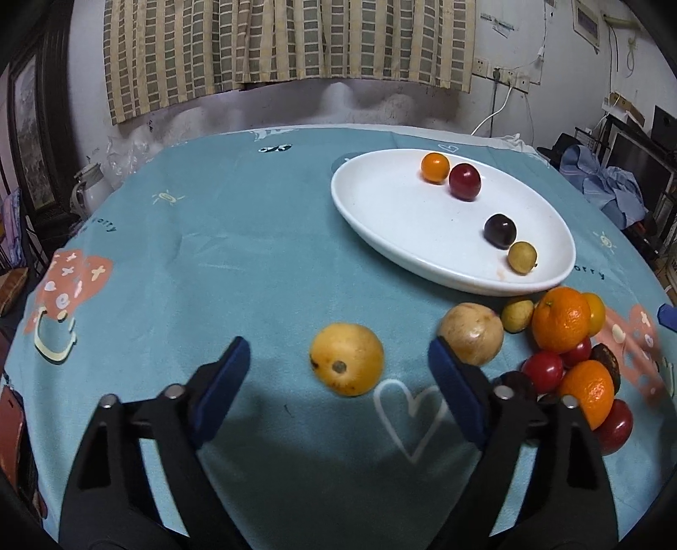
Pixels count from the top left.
Given 300 millimeters, is the spot at (471, 354) nearer the camera than that?
[A] No
[B] Yes
[B]
The spot at (153, 174) vs the spot at (295, 260), which is nearer the lens?
[A] the spot at (153, 174)
[B] the spot at (295, 260)
[B]
How far from the camera would you say the spot at (235, 100) is?
[A] 456 millimeters
[B] 261 millimeters
[C] 1391 millimeters
[D] 796 millimeters
[D]
For this image, is the camera closer to the spot at (444, 276) or not, when compared with the spot at (433, 298)?
[A] No
[B] Yes
[B]
Taking 100 millimeters as the threshold, is the spot at (243, 308) beyond it from the camera?
[A] No
[B] Yes
[B]
What's the straight distance from the spot at (243, 308) over to the spot at (153, 174)?
[A] 596 millimeters
[B] 350 millimeters
[B]
